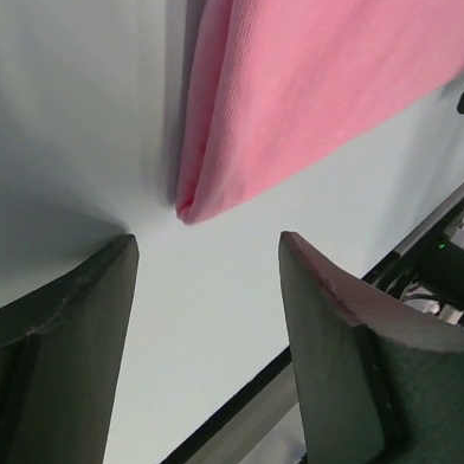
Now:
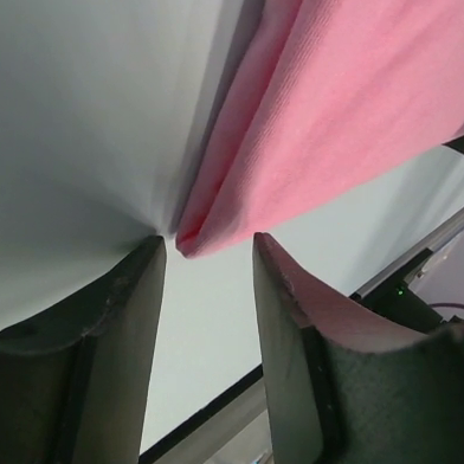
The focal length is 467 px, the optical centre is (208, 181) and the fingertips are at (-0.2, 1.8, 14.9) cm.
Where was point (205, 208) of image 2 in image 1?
[195, 173]
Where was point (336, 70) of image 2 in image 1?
[298, 13]
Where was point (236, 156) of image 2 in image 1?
[213, 116]
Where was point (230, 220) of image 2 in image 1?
[220, 181]
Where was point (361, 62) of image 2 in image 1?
[327, 3]
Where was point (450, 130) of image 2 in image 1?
[454, 65]
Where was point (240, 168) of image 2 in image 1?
[220, 128]
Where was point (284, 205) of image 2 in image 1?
[279, 162]
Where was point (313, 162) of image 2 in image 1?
[301, 114]
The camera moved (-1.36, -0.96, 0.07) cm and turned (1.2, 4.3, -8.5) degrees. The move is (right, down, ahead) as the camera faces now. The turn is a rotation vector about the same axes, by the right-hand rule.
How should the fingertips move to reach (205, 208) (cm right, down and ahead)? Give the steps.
Same point in image 1: (195, 173)
Lens distortion: small
Corrected for the turn = (195, 173) rotated by (-1.2, -4.3, 8.5) degrees = (161, 178)
Parallax in x = 161 - 205 = -44 px
Pixels from centre = 161 - 208 = -47 px
Depth = (focal length × move right - pixels from centre × move ahead) / parallax = (467 × (-1.36) - (-47) × 0.07) / (-44) = (-635.12 - (-3.29)) / (-44) = -631.83 / (-44) = 14.4 cm
Right of the camera = (x - centre x) × depth / focal length = (205 - 208) × 14.4 / 467 = -0.1 cm
Down from the camera = (y - centre y) × depth / focal length = (208 - 181) × 14.4 / 467 = 0.8 cm
From the fingertips = (right, down, depth) - fingertips = (-0.1, 0.8, 14.4) - (-0.2, 1.8, 14.9) = (0.1, -1.0, -0.5) cm
Is that point where the fingertips would close? maybe
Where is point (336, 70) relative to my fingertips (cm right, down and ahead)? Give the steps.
Same point in image 1: (298, 13)
Lens distortion: small
Corrected for the turn = (298, 13) rotated by (-1.2, -4.3, 8.5) degrees = (284, 38)
Parallax in x = 284 - 336 = -52 px
Pixels from centre = 284 - 208 = 76 px
Depth = (focal length × move right - pixels from centre × move ahead) / parallax = (467 × (-1.36) - 76 × 0.07) / (-52) = (-635.12 - 5.32) / (-52) = -640.44 / (-52) = 12.3 cm
Right of the camera = (x - centre x) × depth / focal length = (336 - 208) × 12.3 / 467 = 3.4 cm
Down from the camera = (y - centre y) × depth / focal length = (70 - 181) × 12.3 / 467 = -2.9 cm
From the fingertips = (right, down, depth) - fingertips = (3.4, -2.9, 12.3) - (-0.2, 1.8, 14.9) = (3.6, -4.7, -2.6) cm
Is that point where the fingertips would close? no
